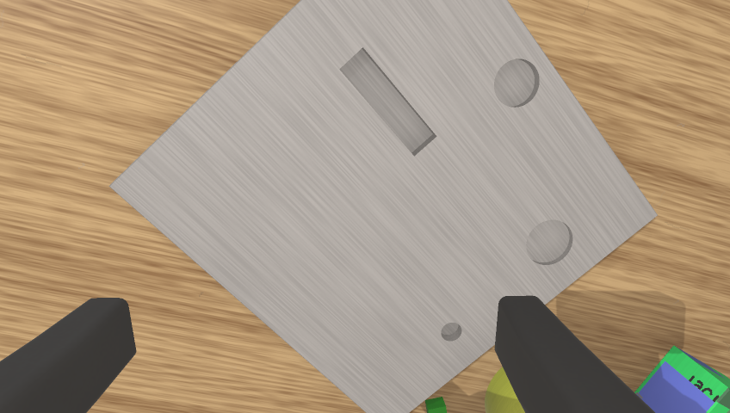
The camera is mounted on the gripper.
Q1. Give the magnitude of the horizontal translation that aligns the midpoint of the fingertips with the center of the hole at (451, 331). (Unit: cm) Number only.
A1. 10

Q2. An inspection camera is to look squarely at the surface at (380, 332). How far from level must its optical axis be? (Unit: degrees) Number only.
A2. 90

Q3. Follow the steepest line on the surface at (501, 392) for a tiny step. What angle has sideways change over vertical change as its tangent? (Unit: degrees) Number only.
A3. 10

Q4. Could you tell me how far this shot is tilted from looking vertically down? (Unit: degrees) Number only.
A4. 17

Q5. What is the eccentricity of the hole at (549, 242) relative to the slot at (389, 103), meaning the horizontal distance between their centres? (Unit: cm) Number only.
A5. 11

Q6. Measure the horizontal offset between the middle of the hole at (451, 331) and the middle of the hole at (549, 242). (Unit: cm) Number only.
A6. 7

